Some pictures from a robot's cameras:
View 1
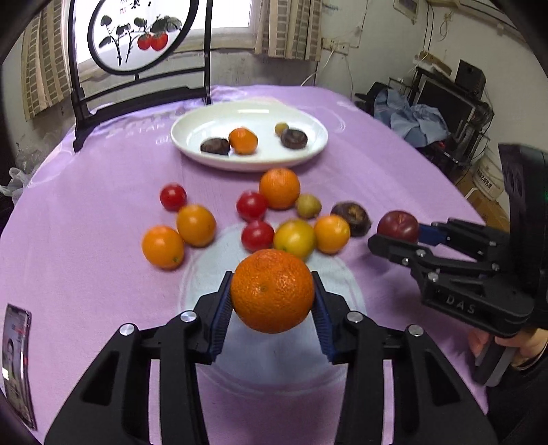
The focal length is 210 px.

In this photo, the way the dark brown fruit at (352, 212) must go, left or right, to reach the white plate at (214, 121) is left.
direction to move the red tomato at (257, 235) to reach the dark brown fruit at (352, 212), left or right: right
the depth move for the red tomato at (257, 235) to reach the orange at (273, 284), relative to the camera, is closer
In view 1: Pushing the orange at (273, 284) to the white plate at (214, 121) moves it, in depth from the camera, farther
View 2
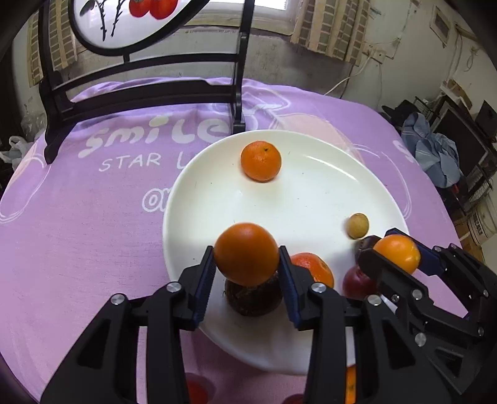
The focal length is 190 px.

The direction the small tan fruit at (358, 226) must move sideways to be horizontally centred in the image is left.
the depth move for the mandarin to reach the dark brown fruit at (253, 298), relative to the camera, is closer
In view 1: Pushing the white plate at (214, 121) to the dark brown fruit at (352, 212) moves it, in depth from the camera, closer
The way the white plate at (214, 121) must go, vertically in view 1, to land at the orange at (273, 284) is down.
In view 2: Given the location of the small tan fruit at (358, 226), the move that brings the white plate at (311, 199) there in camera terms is 0.040m right, 0.028m down and 0.037m back.
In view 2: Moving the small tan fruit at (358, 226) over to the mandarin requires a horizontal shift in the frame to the left.
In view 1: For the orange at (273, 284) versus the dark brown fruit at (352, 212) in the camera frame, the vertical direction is down.
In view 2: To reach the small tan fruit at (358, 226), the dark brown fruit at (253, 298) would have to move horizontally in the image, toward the right.
